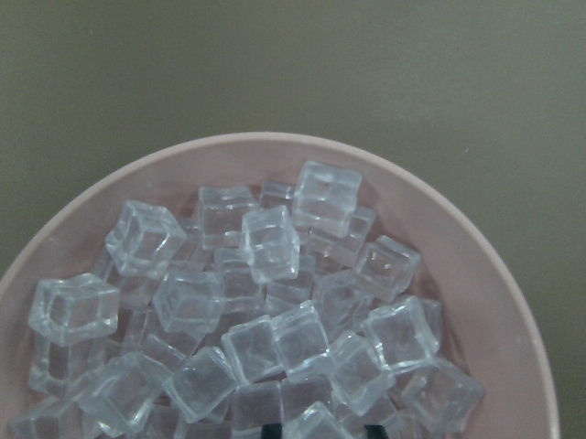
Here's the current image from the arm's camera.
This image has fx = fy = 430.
Operator: The surface at column 538, row 298 or the surface at column 354, row 333, which one's closer?
Robot: the surface at column 354, row 333
Operator: Depth to the ice near column 270, row 243, please. Measure in mm.
Robot: about 177 millimeters
Operator: Distance of the surface at column 137, row 378 from the lens? Measure in mm.
Robot: about 170 millimeters
Operator: please estimate depth for the surface at column 450, row 344
Measure in mm.
Robot: about 193 millimeters
Operator: Camera-to-surface at column 380, row 422 range? Measure in mm.
Robot: about 182 millimeters
Operator: distance from the surface at column 243, row 325 to the ice near column 270, row 243? Measure in mm.
Robot: about 38 millimeters
Operator: Could you estimate how far the surface at column 243, row 325 is from the camera? Measure in mm.
Robot: about 184 millimeters
